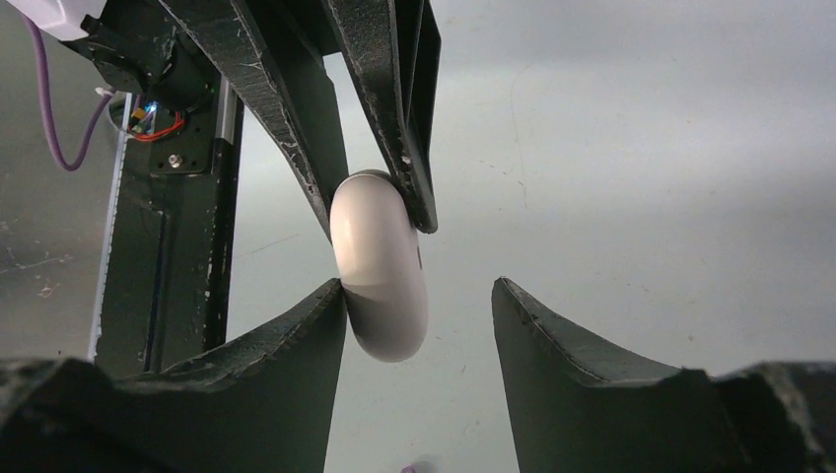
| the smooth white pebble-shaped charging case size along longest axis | 0.063 metres |
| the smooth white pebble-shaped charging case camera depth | 0.129 metres |
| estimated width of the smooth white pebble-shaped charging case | 0.027 metres |
